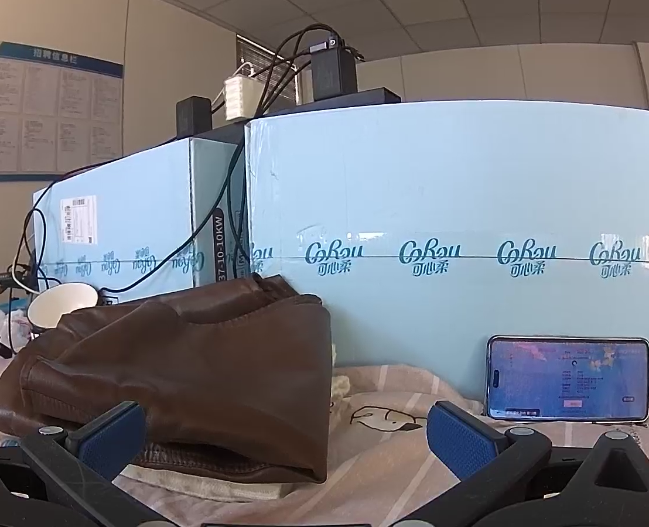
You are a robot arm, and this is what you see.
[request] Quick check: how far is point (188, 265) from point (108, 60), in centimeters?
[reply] 252.9
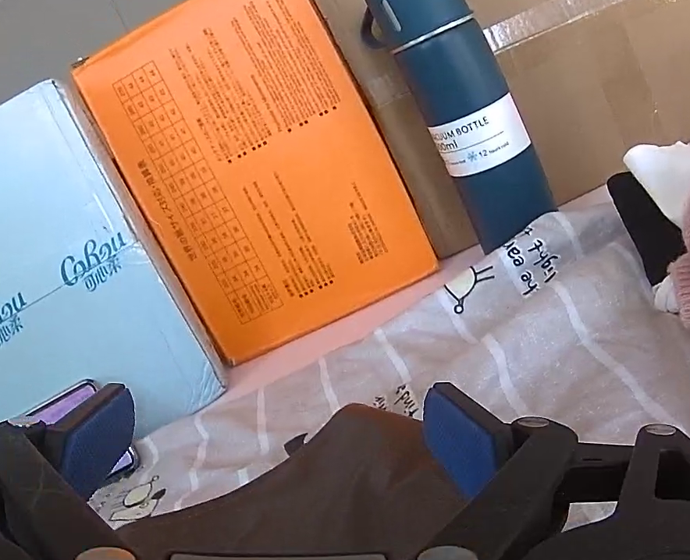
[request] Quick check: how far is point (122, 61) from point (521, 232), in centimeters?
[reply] 33.4
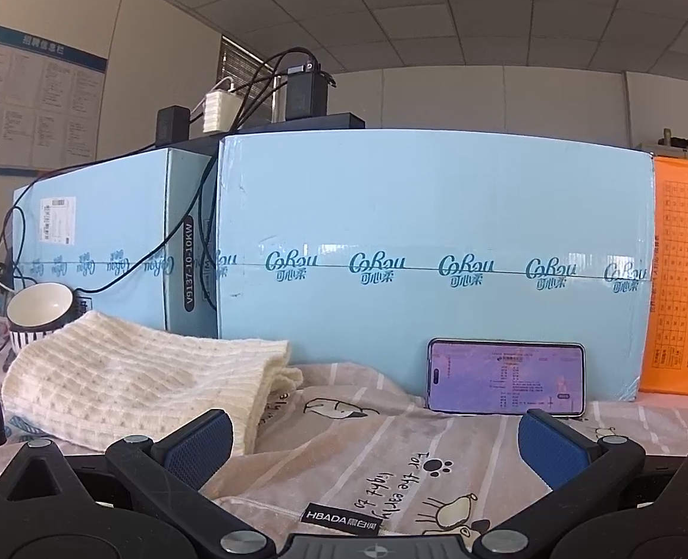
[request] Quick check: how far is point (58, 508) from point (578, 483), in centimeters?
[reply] 9.2
